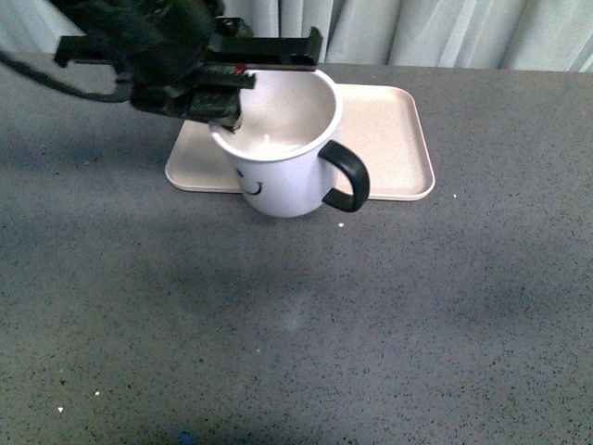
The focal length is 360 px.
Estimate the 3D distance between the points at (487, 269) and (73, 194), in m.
0.452
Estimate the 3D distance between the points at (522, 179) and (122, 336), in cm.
46.7
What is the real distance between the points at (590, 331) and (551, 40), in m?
0.451
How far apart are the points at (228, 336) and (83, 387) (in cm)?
11.5
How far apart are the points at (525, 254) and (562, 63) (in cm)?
38.4
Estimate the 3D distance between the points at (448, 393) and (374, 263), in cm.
12.7
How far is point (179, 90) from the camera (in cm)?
22.0
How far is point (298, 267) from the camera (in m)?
0.350
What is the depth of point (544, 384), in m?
0.290
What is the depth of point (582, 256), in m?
0.369
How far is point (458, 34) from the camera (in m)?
0.565
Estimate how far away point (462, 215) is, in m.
0.402
